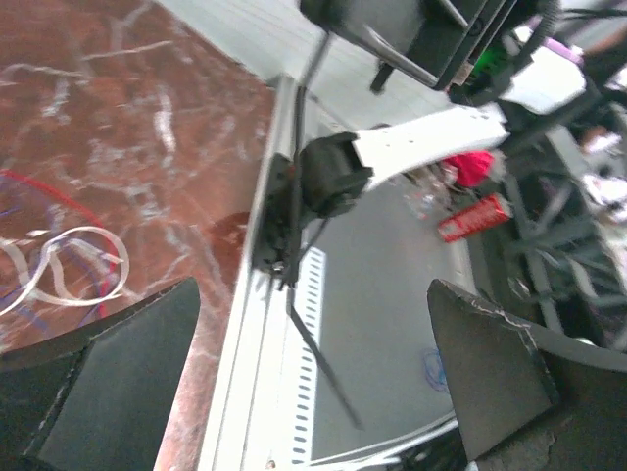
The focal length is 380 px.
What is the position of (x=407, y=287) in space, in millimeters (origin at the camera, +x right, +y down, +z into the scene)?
(162, 88, 672)

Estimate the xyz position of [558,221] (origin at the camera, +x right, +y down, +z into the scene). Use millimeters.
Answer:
(2090, -132, 3252)

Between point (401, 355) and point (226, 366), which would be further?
point (401, 355)

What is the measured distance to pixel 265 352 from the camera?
0.427m

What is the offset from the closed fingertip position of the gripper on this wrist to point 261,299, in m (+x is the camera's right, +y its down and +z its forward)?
(-0.057, 0.056, 0.304)

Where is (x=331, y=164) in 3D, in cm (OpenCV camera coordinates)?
(1.9, -8.0, 42.5)

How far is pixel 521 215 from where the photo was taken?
3414mm

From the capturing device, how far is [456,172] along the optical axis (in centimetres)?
81.5

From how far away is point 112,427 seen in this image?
0.088 m

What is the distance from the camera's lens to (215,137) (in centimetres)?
51.2

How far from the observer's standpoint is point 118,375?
0.299ft

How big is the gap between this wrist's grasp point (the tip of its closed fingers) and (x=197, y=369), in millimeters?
270

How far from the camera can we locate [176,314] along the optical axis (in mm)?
128

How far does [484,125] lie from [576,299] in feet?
9.908

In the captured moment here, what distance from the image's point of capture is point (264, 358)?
0.423 m

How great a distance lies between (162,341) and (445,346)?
94 millimetres

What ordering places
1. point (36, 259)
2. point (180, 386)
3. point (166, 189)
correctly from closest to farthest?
point (36, 259) < point (180, 386) < point (166, 189)

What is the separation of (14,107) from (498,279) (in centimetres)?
316.9

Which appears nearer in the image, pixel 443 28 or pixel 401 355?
pixel 443 28

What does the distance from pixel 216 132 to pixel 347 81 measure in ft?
1.015

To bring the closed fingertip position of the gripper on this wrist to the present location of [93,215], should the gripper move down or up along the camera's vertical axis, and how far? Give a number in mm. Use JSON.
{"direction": "up", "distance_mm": 38}

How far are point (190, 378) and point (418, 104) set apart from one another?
627 millimetres

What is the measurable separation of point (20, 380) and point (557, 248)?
3680mm

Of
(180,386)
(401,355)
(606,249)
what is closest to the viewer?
(180,386)

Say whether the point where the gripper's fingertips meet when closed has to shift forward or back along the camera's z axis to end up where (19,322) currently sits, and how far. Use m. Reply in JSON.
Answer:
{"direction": "forward", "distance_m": 0.143}

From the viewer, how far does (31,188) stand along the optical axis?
33.7cm

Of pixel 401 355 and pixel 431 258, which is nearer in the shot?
pixel 401 355
